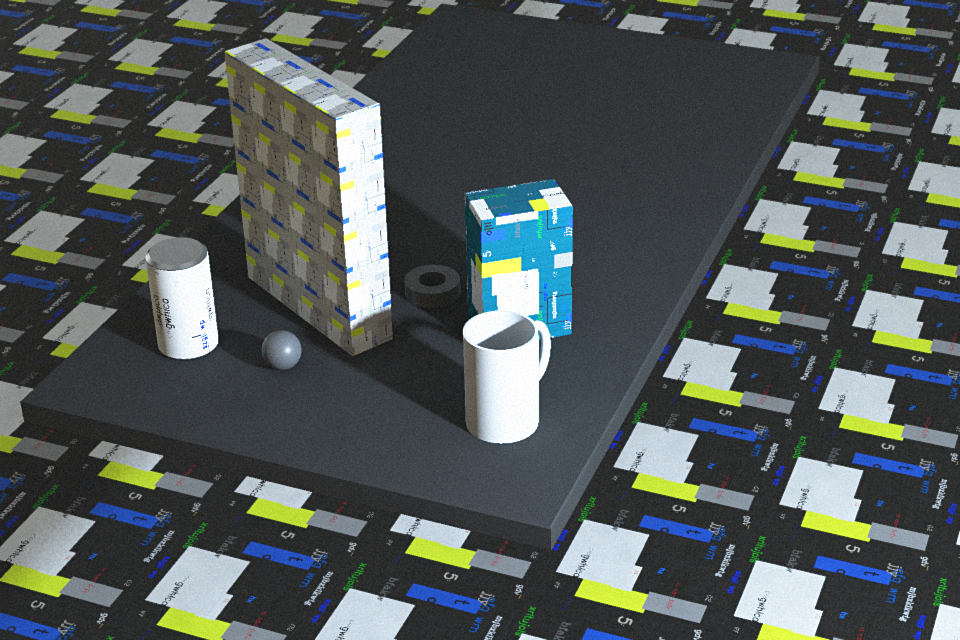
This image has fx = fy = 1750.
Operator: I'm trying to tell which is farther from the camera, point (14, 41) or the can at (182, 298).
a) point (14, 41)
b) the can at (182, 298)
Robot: a
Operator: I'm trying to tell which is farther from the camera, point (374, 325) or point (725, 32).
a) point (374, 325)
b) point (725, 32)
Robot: b
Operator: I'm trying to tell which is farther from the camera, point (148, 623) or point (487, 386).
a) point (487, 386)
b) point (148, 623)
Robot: b
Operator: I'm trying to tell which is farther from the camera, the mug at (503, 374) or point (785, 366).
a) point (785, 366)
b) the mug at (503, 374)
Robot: a
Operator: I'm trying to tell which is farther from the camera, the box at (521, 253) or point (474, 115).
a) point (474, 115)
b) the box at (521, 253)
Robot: a
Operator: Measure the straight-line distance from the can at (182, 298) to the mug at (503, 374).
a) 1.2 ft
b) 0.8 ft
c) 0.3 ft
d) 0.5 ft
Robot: a
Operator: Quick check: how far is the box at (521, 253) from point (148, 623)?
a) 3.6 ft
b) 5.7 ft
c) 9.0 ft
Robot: a
